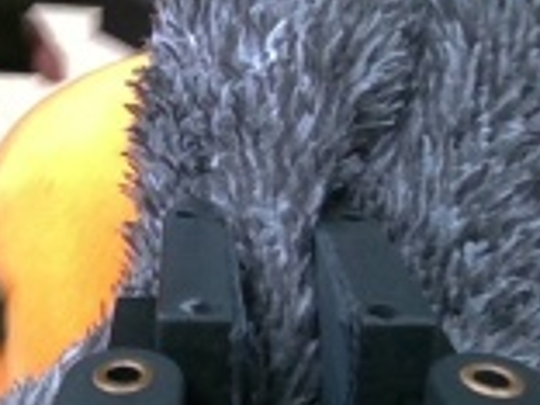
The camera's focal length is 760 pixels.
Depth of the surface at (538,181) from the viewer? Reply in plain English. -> It's about 3.9 inches away.
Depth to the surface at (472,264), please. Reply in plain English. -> Somewhere near 3.9 inches.
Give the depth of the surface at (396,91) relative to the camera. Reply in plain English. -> It's about 3.8 inches away.
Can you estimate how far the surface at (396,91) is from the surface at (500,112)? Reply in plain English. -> Just about 0.5 inches.
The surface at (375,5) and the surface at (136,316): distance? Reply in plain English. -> Close to 1.9 inches.
